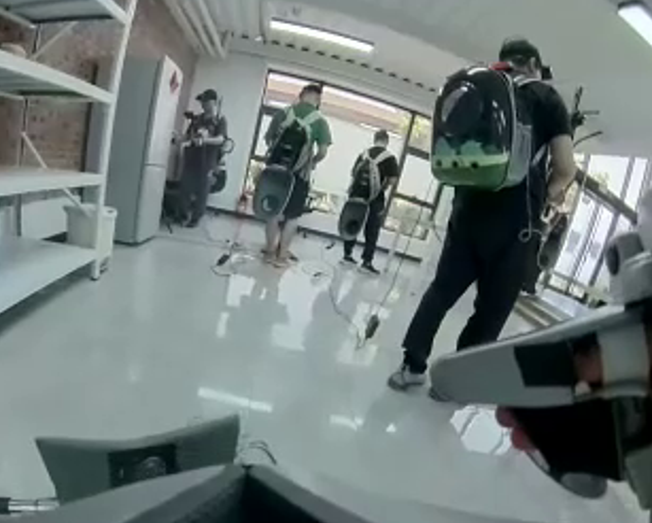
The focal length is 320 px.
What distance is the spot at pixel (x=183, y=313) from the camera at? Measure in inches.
Approximately 58.2 in.

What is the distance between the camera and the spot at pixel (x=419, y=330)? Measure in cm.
Approximately 143.7 cm.

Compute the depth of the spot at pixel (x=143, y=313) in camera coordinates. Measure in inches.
Approximately 53.0 in.

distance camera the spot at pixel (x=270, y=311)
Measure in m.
Approximately 1.858 m.

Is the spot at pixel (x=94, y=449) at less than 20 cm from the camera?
No.

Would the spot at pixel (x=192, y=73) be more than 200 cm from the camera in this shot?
Yes.

